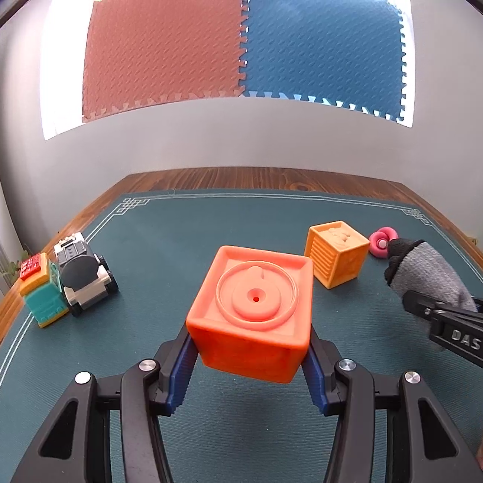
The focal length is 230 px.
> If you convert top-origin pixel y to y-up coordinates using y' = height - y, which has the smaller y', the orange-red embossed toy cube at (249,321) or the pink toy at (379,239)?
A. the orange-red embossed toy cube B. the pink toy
A
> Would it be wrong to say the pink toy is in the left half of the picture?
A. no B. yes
B
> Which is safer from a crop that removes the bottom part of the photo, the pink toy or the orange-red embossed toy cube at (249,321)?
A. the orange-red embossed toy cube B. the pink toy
B
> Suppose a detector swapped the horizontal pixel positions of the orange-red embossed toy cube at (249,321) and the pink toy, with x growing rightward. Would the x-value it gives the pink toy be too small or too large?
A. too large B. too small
B
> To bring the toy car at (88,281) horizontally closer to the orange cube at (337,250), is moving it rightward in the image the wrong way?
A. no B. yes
A
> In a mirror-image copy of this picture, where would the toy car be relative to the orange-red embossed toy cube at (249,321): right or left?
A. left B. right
B
